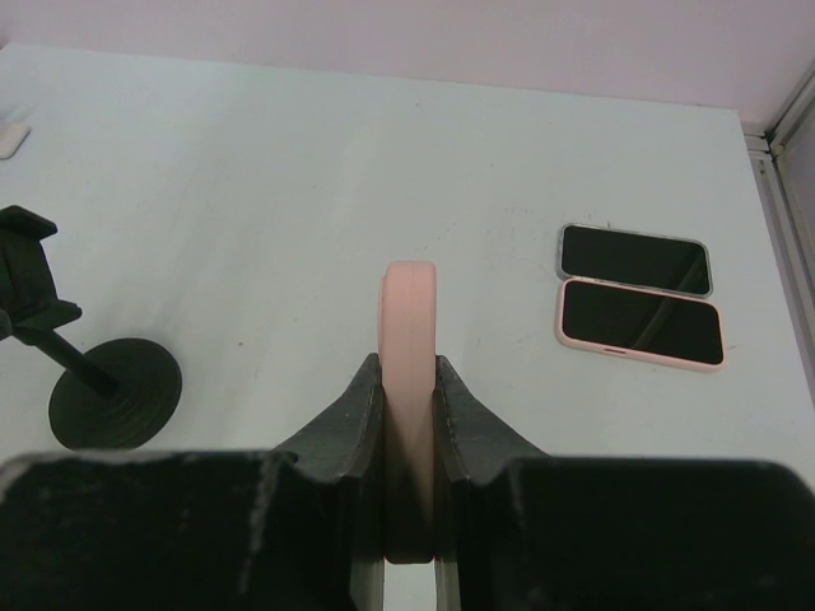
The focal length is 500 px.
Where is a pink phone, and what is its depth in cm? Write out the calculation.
Position in the image: (604, 317)
Edges: (558, 309), (722, 339)
Size in pixels = sqrt((722 - 558)^2 + (339 - 309)^2) = 167 px
True size ≈ 15.1 cm
Distance from the camera = focal length * true size / size in pixels = 500 * 15.1 / 167 = 45.2 cm
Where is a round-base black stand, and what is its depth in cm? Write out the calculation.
Position in the image: (117, 419)
Edges: (52, 393), (180, 393)
Size in pixels = 180 - 52 = 128 px
True size ≈ 11.4 cm
Distance from the camera = focal length * true size / size in pixels = 500 * 11.4 / 128 = 44.5 cm
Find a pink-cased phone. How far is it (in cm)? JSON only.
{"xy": [581, 344], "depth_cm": 46.0}
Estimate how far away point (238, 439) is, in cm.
42.8
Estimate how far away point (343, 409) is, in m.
0.10
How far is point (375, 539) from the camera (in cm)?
8.8
